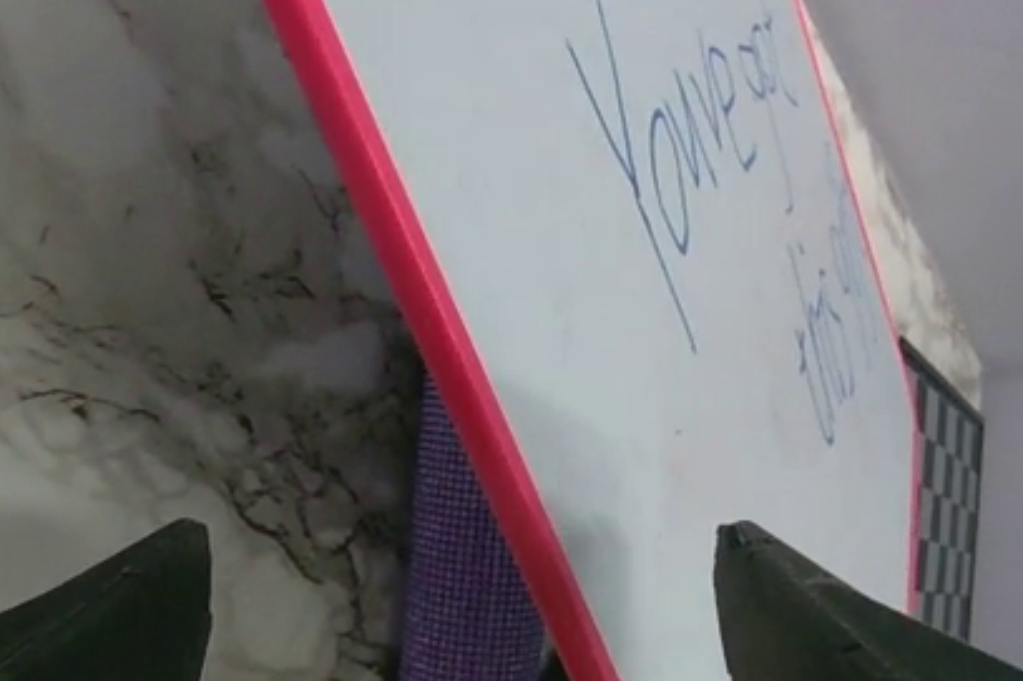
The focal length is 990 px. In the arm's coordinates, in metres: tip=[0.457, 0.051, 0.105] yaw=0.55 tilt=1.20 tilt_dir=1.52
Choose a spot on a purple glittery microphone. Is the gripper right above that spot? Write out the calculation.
Purple glittery microphone: pixel (473, 624)
Where the gripper would land: (462, 545)
Error right in the image ≈ 0.084 m
Error up in the image ≈ -0.033 m
Image right, in the arm's axes = (cos(yaw), sin(yaw)) = (cos(0.55), sin(0.55)) = (0.853, 0.523)
Image up, in the arm's axes = (-sin(yaw), cos(yaw)) = (-0.523, 0.853)
Move = error right × image right + error up × image up = 0.084 × (0.853, 0.523) + (-0.033) × (-0.523, 0.853) = (0.089, 0.016) m
Target = tip + move = (0.457, 0.051) + (0.089, 0.016) = (0.546, 0.067) m
Length of the move = √(0.089² + 0.016²) = 0.090 m
Lined up (within 0.02 m)? 0.090 ≥ 0.02, so no
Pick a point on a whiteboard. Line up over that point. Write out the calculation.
Whiteboard: pixel (539, 26)
Where the gripper would land: (462, 545)
Error right in the image ≈ 0.031 m
Error up in the image ≈ 0.091 m
Image right, in the arm's axes = (cos(yaw), sin(yaw)) = (cos(0.55), sin(0.55)) = (0.853, 0.523)
Image up, in the arm's axes = (-sin(yaw), cos(yaw)) = (-0.523, 0.853)
Move = error right × image right + error up × image up = 0.031 × (0.853, 0.523) + 0.091 × (-0.523, 0.853) = (-0.021, 0.094) m
Target = tip + move = (0.457, 0.051) + (-0.021, 0.094) = (0.436, 0.145) m
Length of the move = √((-0.021)² + 0.094²) = 0.096 m
Lined up before the move (within 0.02 m)? 0.096 ≥ 0.02, so no
